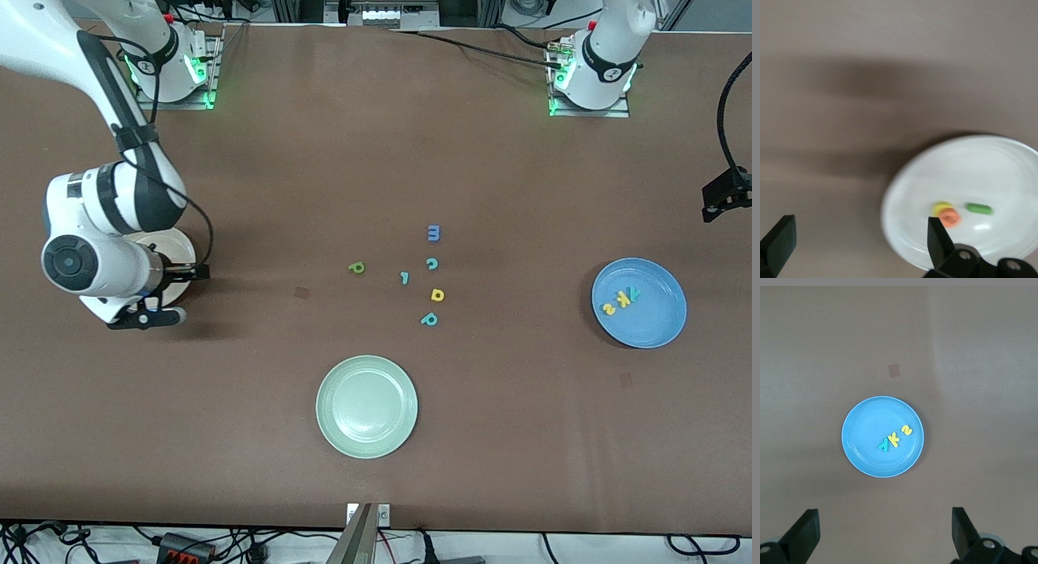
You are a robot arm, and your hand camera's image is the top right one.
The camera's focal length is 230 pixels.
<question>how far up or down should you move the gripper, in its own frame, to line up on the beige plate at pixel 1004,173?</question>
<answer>up 1.1 cm</answer>
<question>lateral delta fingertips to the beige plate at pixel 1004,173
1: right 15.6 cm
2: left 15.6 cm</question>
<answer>1</answer>
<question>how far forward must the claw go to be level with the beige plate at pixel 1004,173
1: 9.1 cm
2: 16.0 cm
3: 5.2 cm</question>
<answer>1</answer>
